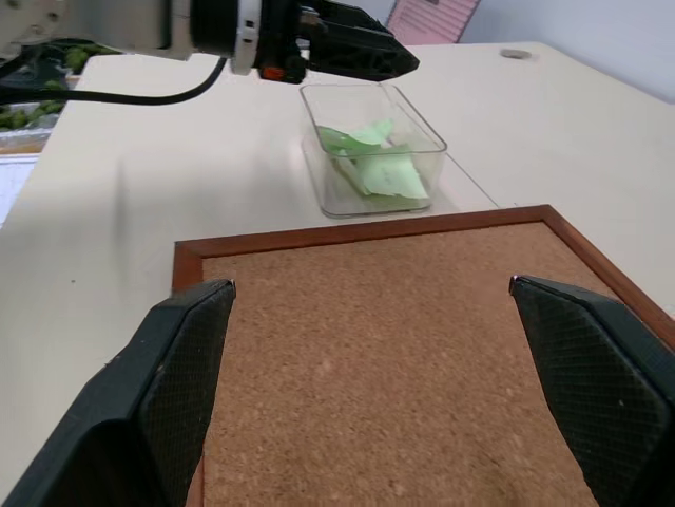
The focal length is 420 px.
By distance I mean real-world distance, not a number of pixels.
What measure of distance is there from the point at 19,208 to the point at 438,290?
322 millimetres

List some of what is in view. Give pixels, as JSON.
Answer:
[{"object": "box", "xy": [422, 131]}]

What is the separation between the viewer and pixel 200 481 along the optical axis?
6.81 inches

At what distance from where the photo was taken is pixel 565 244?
0.310 m

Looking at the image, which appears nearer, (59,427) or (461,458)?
(59,427)

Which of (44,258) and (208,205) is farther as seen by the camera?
(208,205)

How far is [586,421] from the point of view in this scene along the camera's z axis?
7.3 cm

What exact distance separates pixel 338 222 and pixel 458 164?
168 mm

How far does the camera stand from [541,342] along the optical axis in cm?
9.0

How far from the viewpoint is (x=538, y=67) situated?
691 mm

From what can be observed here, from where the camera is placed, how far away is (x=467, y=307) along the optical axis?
254mm

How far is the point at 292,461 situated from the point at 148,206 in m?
0.236

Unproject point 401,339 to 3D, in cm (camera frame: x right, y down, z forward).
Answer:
(3.9, 4.8, 23.4)

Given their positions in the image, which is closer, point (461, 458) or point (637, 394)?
point (637, 394)

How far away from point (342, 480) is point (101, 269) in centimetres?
20.5

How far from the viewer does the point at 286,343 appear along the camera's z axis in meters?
0.228

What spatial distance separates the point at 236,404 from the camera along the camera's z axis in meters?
0.200

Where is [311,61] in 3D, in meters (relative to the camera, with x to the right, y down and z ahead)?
(-0.012, -0.113, 0.244)
